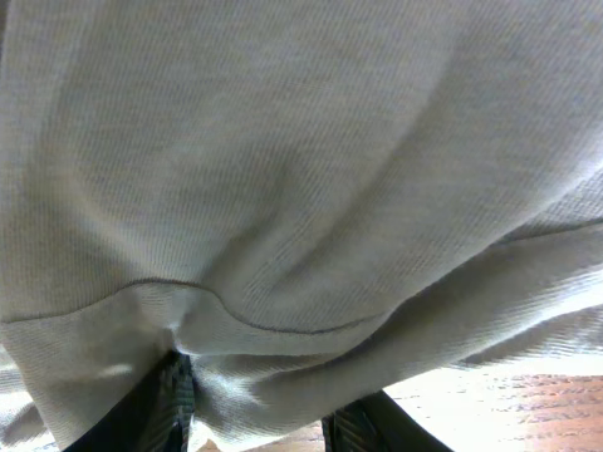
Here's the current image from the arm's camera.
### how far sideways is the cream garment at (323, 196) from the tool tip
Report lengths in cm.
1.1cm to the right

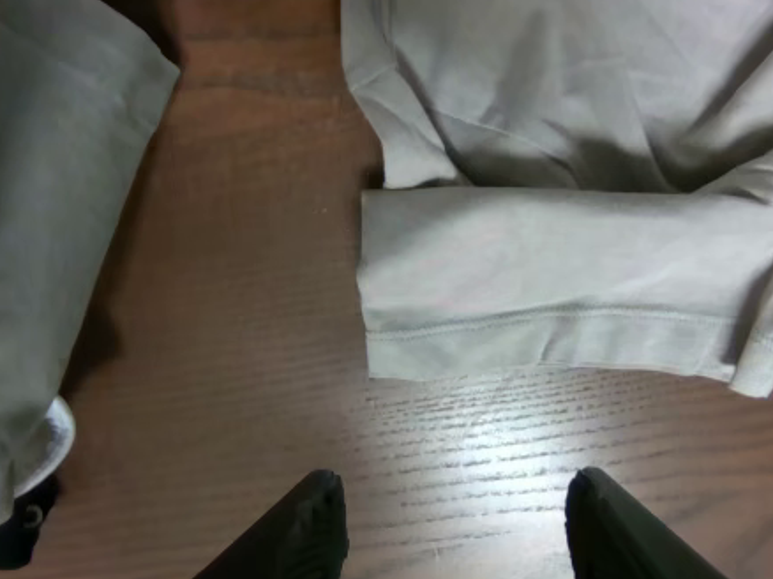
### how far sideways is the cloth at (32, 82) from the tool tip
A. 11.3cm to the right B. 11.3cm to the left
B.

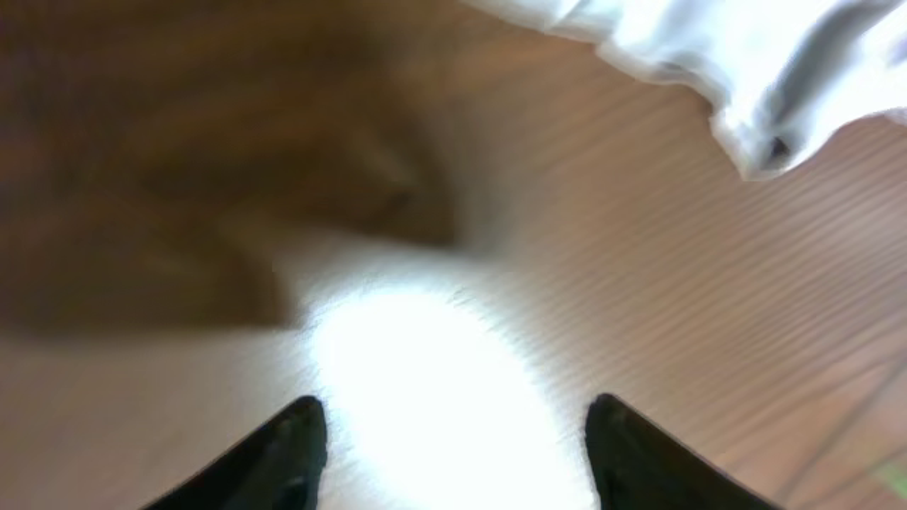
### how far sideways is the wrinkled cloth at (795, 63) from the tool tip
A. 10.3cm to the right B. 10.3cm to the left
A.

